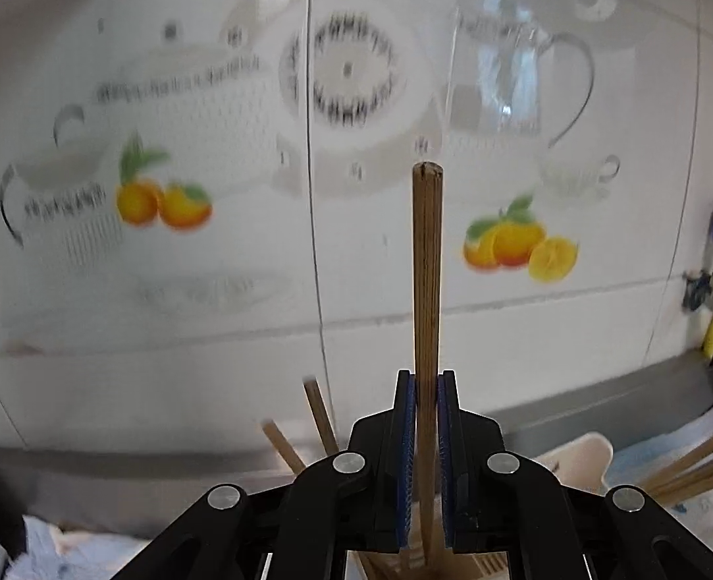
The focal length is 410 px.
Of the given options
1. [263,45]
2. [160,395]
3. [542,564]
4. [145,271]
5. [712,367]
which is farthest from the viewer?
[712,367]

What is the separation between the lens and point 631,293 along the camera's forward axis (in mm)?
310

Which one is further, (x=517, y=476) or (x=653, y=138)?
(x=653, y=138)

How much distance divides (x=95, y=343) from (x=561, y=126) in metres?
0.369

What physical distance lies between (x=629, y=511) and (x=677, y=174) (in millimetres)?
344

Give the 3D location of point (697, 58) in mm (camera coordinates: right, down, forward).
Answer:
(290, -209, 218)

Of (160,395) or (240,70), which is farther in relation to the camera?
(160,395)

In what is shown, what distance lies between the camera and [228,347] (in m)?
0.272

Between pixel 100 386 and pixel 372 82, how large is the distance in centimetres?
29.5

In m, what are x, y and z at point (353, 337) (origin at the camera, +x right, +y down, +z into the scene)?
(-0.003, 0.033, 0.284)

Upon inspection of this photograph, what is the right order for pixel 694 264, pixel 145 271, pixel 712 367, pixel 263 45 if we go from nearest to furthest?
1. pixel 263 45
2. pixel 145 271
3. pixel 694 264
4. pixel 712 367

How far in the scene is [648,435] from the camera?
1.242ft

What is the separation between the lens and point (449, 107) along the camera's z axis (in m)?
0.225

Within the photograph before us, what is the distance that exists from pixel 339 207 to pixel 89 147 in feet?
0.552

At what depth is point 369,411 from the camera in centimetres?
31.5

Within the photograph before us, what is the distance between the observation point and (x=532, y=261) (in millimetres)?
279

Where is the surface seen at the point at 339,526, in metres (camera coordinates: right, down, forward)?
(-0.005, 0.045, 0.069)

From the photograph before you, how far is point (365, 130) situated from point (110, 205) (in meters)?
0.166

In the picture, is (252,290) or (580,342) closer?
(252,290)

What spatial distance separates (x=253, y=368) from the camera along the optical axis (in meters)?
0.282

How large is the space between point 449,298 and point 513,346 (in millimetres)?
79

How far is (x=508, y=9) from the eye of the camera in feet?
0.654

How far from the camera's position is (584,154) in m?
0.248
